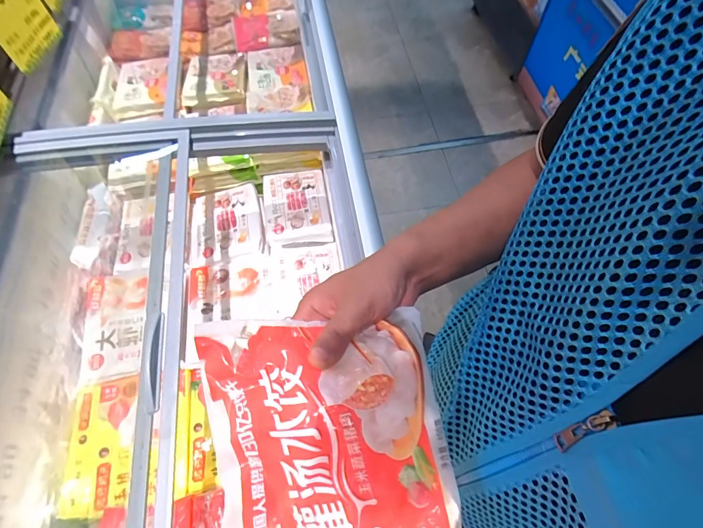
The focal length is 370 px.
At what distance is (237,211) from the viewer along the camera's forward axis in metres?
1.056

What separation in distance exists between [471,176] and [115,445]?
172.5 cm

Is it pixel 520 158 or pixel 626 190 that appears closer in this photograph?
pixel 626 190

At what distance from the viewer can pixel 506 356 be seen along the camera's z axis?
0.273 meters

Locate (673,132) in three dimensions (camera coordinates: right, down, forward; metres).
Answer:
(0.164, -0.067, 0.191)

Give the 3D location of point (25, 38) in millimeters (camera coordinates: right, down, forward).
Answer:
(-703, -485, 798)

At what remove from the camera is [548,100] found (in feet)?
5.762

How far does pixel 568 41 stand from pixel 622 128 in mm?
1806

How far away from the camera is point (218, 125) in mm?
779

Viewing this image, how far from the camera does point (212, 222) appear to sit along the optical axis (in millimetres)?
1052

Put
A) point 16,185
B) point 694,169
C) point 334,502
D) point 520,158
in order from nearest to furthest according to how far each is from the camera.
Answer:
point 694,169
point 334,502
point 520,158
point 16,185

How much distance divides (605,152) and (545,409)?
162 millimetres

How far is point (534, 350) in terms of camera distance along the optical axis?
0.809 feet

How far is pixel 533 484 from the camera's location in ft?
0.833

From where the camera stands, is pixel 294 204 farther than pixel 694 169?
Yes

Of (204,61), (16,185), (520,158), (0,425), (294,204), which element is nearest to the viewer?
(520,158)

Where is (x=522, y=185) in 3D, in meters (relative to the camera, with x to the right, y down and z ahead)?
(0.171, -0.078, 0.375)

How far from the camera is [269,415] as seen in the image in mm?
264

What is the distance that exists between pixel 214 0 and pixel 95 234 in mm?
1007

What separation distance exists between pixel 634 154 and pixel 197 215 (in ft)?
3.490

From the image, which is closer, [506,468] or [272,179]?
[506,468]

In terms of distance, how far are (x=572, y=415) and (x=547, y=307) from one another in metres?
0.065

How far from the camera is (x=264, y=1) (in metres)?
1.379
